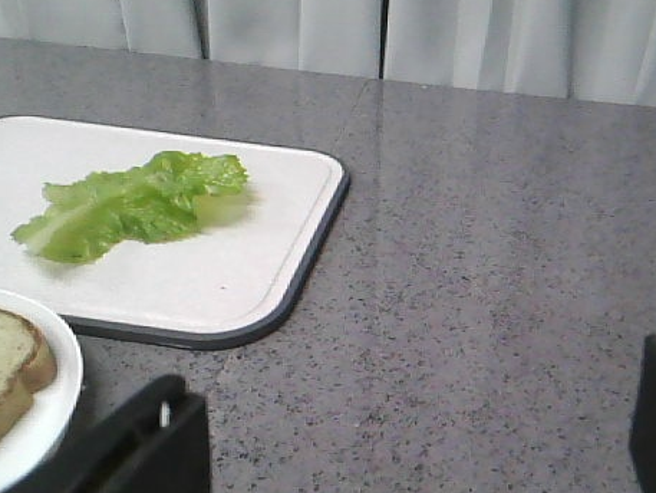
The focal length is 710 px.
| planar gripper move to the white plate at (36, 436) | 0.17 meters left, then 0.13 meters down |
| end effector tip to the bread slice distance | 0.29 meters |
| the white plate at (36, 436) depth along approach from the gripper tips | 0.16 meters |
